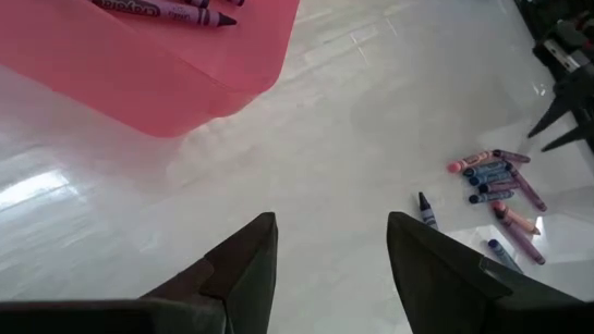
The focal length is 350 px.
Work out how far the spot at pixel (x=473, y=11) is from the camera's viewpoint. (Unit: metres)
0.502 meters.
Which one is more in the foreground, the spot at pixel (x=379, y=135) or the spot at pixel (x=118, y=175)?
The spot at pixel (x=118, y=175).
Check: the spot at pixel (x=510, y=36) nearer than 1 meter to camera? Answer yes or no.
Yes.
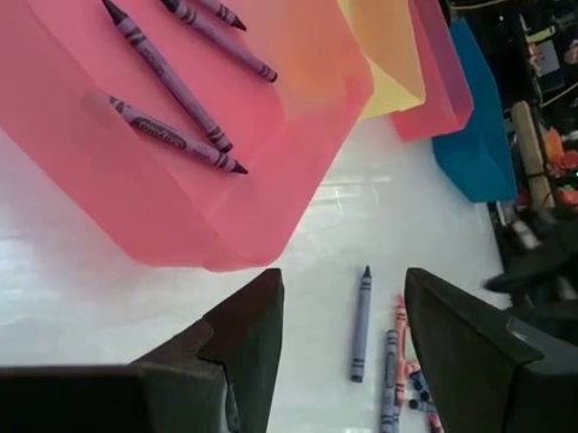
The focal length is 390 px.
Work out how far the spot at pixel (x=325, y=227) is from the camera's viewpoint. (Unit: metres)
0.303 meters.
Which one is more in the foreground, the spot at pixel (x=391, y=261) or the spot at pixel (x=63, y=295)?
The spot at pixel (x=63, y=295).
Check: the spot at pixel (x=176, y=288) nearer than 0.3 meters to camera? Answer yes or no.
Yes.
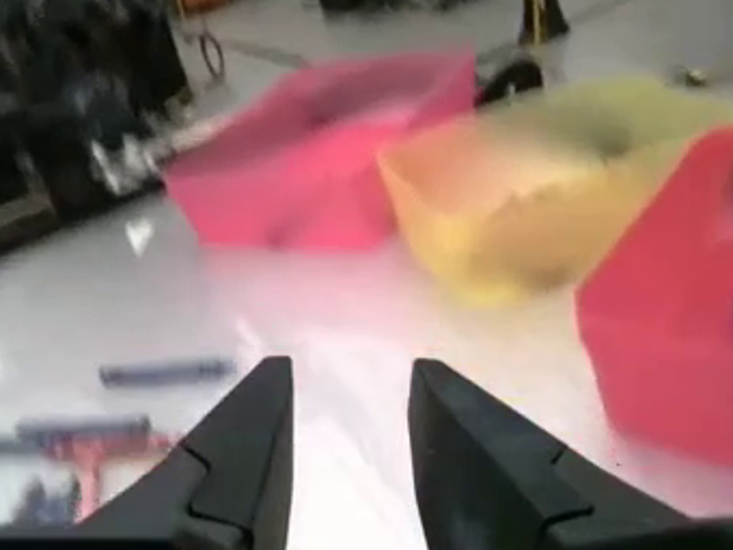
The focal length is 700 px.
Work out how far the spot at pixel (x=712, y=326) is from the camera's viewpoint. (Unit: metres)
0.363 meters.
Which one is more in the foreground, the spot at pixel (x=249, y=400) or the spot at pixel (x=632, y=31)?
The spot at pixel (x=249, y=400).
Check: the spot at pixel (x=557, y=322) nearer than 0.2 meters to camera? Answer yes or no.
No.
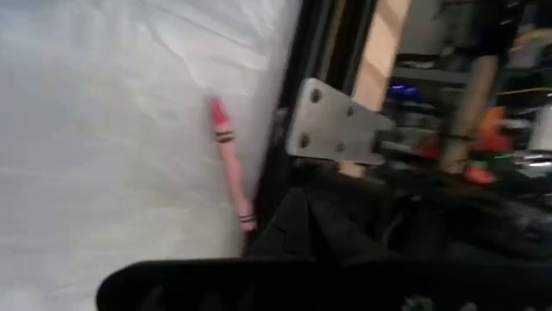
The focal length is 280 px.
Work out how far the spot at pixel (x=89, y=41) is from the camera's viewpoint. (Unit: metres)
0.099 meters.
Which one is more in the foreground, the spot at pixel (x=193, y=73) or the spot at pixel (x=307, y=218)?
The spot at pixel (x=307, y=218).
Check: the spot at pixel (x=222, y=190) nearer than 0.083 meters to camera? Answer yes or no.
No.
